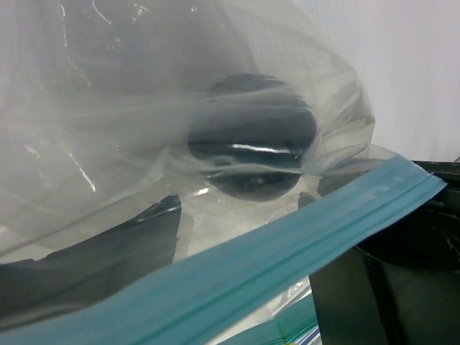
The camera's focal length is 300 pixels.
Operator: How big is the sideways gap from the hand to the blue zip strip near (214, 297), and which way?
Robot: Left 0.5 cm.
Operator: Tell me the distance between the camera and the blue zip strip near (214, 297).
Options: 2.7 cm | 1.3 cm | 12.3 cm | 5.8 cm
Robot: 5.8 cm
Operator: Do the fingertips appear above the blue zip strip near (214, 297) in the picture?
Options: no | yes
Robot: yes
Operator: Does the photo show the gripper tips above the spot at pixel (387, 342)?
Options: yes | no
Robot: yes
